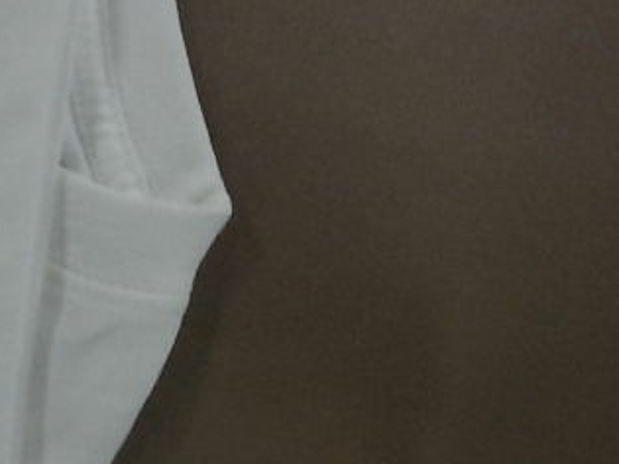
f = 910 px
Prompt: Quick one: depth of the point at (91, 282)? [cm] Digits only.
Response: 20.1

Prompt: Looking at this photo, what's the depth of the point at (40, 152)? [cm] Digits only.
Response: 20.0

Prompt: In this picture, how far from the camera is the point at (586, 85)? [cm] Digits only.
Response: 23.0

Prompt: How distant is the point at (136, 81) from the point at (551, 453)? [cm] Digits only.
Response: 13.3

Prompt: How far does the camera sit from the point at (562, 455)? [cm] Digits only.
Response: 22.5

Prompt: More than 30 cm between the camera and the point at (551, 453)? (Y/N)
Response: N

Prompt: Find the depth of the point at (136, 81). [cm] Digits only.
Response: 20.5

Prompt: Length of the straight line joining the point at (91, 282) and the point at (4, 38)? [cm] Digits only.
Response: 5.7

